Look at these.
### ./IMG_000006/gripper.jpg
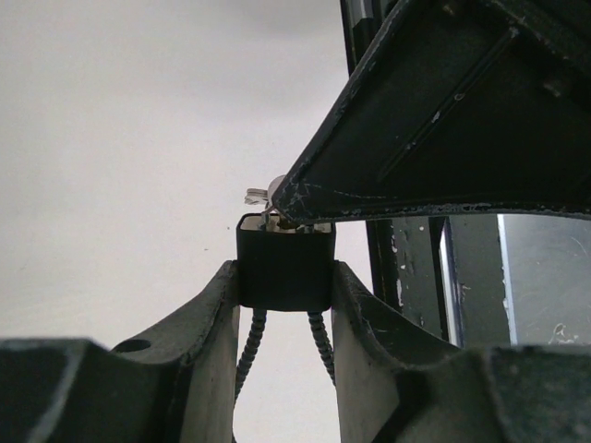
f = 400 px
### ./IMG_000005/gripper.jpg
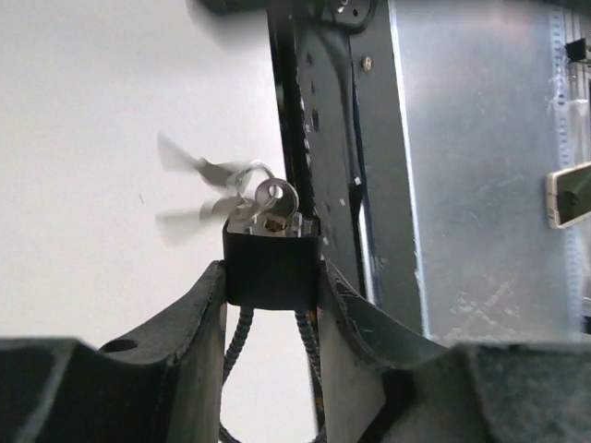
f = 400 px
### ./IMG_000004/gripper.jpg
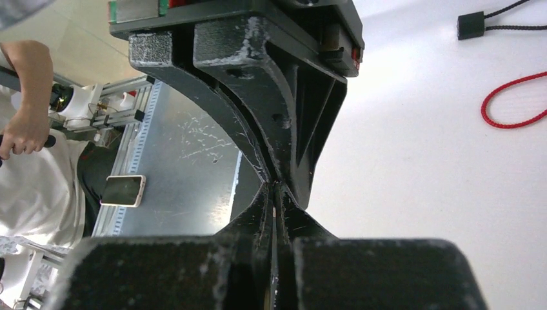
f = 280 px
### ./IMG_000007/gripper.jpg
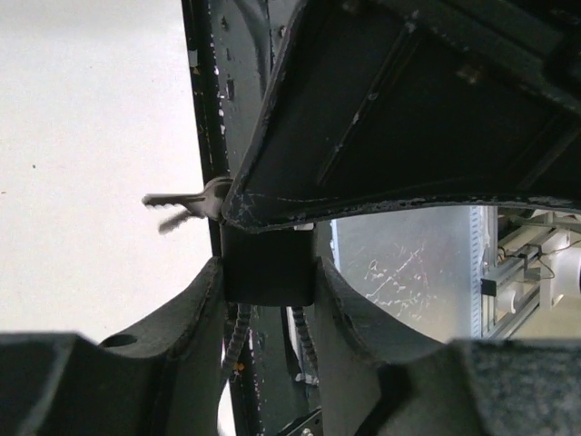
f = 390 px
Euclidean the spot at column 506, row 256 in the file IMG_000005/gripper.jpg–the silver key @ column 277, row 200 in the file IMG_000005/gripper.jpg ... 18.6 inches.
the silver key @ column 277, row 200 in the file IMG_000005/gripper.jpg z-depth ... 5.2 inches.
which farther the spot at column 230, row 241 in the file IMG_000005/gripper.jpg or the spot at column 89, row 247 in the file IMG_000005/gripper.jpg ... The spot at column 89, row 247 in the file IMG_000005/gripper.jpg.
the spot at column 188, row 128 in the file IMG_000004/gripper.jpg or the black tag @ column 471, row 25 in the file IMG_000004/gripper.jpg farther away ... The spot at column 188, row 128 in the file IMG_000004/gripper.jpg.
